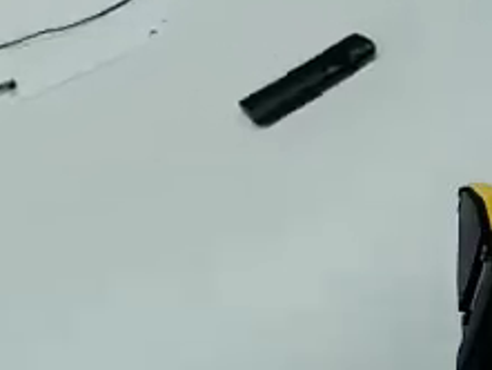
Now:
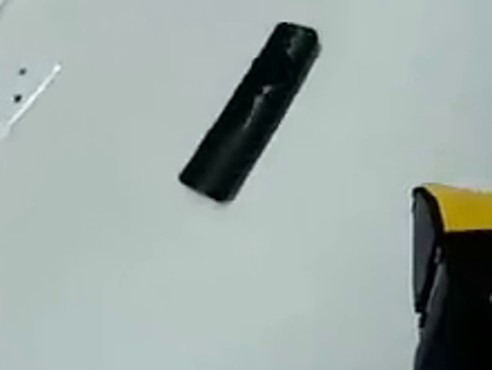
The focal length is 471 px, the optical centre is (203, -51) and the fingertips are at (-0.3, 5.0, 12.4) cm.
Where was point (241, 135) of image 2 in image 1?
[296, 90]
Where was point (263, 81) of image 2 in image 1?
[328, 63]
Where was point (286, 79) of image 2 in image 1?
[343, 67]
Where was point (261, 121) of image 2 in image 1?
[312, 86]
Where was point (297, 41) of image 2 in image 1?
[361, 48]
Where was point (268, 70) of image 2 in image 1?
[333, 58]
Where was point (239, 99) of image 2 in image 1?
[305, 68]
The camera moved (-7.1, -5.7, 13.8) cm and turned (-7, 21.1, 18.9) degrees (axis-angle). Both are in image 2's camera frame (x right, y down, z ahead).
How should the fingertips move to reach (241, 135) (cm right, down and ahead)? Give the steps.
In image 1: (296, 90)
Lens distortion: large, but it mostly cancels out here
Without the rotation = (296, 90) rotated by (7, -21.1, -18.9) degrees = (153, 20)
Parallax in y = 20 - 135 = -115 px
Pixels from centre = 20 - (-51) = 71 px
Depth = (focal length * move down - pixels from centre * move ahead) / parallax = (471 * (-5.7) - 71 * 13.8) / (-115) = (-2684.7 - 979.8) / (-115) = -3664.5 / (-115) = 31.9 cm
Right of the camera ~ 2.7 cm
Down from the camera ~ 13.3 cm
From the fingertips = (right, down, depth) - fingertips = (2.7, 13.3, 31.9) - (-0.3, 5.0, 12.4) = (3.0, 8.3, 19.5) cm
Between the fingers? no
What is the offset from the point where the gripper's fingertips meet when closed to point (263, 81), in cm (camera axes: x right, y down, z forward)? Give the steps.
In image 1: (328, 63)
Lens distortion: small
Without the rotation = (328, 63) rotated by (7, -21.1, -18.9) degrees = (173, -15)
Parallax in y = -15 - 81 = -96 px
Pixels from centre = -15 - (-51) = 36 px
Depth = (focal length * move down - pixels from centre * move ahead) / parallax = (471 * (-5.7) - 36 * 13.8) / (-96) = (-2684.7 - 496.8) / (-96) = -3181.5 / (-96) = 33.1 cm
Right of the camera ~ 4.4 cm
Down from the camera ~ 9.5 cm
From the fingertips = (right, down, depth) - fingertips = (4.4, 9.5, 33.1) - (-0.3, 5.0, 12.4) = (4.7, 4.5, 20.7) cm
Between the fingers? no
